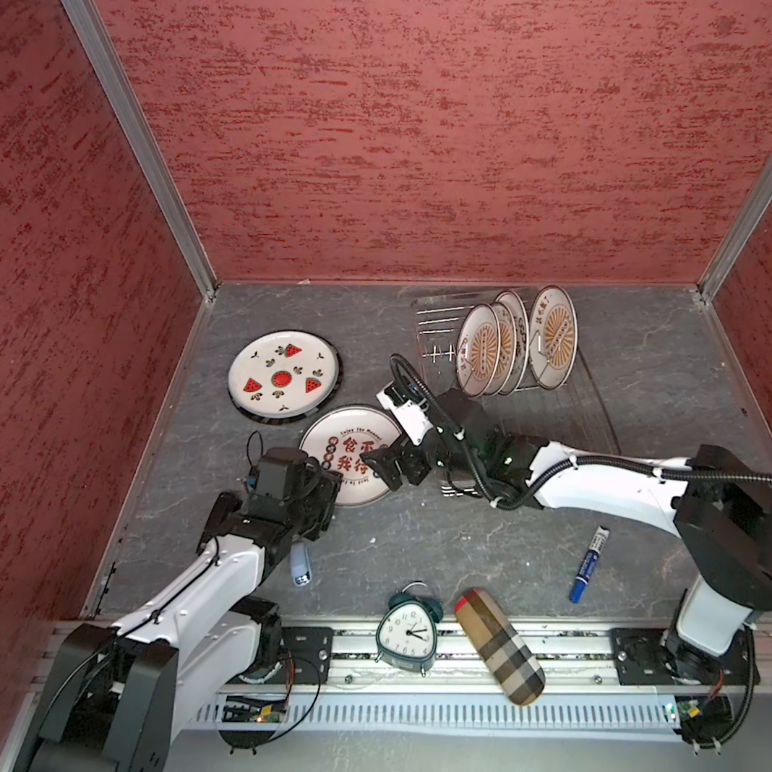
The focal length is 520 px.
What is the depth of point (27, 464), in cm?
71.4
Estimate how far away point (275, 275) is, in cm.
127.4
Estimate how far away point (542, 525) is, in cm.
88.3
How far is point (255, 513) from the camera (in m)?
0.69
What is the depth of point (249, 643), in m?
0.63
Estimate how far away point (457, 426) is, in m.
0.62
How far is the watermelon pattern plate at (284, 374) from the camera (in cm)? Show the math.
Edges: (228, 374), (340, 374)
True size ≈ 22.1 cm
Size in the image = 340 − 228 = 112 px
Distance from the camera = focal length × true size ÷ size in the image = 520 × 22.1 ÷ 112 = 102.6 cm
